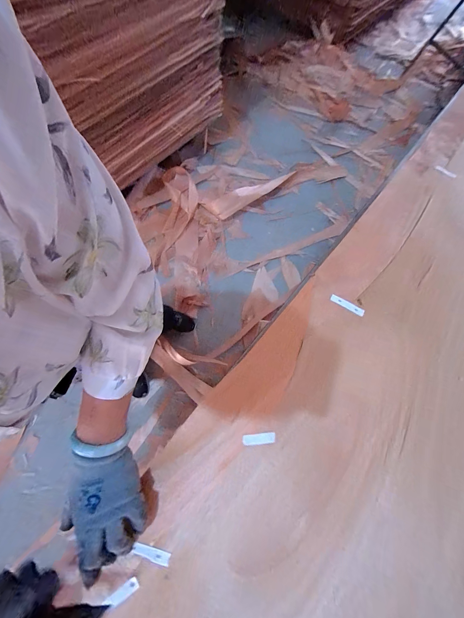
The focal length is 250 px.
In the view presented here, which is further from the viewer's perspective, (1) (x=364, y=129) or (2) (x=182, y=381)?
(1) (x=364, y=129)

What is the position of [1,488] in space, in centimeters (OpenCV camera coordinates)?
(-87.8, 67.1, 98.6)

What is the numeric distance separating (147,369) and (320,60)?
8.342ft

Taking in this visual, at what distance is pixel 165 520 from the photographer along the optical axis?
35.5cm

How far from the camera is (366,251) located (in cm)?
50.6

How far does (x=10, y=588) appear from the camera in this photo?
0.289 metres

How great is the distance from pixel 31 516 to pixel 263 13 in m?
3.358

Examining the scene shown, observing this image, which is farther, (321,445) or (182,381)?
(182,381)

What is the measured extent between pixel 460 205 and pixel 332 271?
345mm

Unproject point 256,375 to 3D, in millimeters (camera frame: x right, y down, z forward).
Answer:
(40, 104, 421)

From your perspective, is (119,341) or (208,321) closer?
(119,341)

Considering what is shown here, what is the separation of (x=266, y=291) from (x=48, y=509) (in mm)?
1255

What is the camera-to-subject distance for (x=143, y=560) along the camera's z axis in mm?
342

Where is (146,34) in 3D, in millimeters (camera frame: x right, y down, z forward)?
(-323, -1049, 853)

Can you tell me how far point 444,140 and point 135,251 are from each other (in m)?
0.849

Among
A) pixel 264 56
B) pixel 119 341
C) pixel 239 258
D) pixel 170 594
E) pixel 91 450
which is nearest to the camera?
pixel 119 341

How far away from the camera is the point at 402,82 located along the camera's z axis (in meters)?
1.877

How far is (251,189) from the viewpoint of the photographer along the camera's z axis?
1405mm

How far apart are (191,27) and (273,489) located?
151.5 centimetres

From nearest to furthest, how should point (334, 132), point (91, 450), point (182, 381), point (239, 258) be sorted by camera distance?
1. point (91, 450)
2. point (182, 381)
3. point (239, 258)
4. point (334, 132)

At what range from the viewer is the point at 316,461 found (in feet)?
1.273

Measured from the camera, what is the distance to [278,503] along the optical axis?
369 mm

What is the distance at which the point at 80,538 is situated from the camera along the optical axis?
0.316 metres
